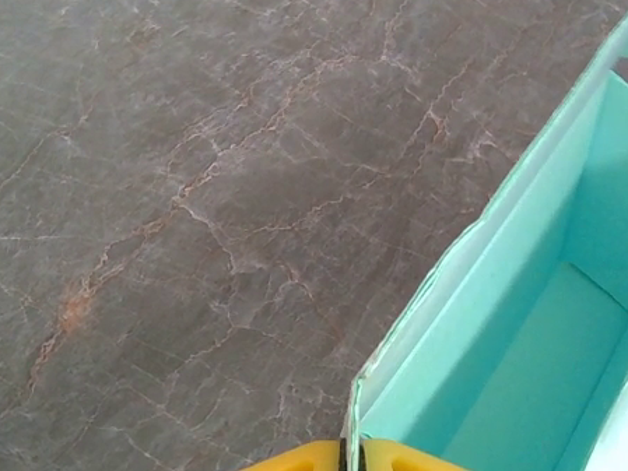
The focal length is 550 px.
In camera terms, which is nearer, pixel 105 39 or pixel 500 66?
pixel 105 39

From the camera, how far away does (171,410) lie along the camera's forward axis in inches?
7.72

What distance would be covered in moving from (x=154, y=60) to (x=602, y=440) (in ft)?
0.847

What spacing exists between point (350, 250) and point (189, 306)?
0.237 ft

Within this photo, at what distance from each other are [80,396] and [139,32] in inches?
7.35

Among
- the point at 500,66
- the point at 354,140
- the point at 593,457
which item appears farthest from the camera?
the point at 500,66

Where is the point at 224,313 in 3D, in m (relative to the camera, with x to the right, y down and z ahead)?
(-0.035, 0.031, 0.218)

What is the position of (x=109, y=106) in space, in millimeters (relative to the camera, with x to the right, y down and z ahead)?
(-94, -59, 262)

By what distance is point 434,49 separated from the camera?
32.2 centimetres

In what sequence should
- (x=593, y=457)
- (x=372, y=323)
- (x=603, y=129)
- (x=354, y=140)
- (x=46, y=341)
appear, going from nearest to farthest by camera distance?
(x=593, y=457) < (x=603, y=129) < (x=46, y=341) < (x=372, y=323) < (x=354, y=140)

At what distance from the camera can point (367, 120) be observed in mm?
284

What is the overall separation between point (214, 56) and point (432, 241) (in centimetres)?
14.7

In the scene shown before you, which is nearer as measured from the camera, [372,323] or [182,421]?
[182,421]

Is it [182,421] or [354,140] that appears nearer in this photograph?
[182,421]

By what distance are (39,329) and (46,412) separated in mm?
32

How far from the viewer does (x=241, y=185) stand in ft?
0.824

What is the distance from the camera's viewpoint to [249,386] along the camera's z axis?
205mm

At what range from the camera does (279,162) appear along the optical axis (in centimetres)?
26.1

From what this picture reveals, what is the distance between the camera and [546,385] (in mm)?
209

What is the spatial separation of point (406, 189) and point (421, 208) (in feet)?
0.041

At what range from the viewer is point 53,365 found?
198 millimetres

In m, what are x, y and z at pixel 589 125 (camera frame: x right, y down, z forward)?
(0.090, -0.036, 0.177)

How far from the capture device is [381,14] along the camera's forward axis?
1.084 feet
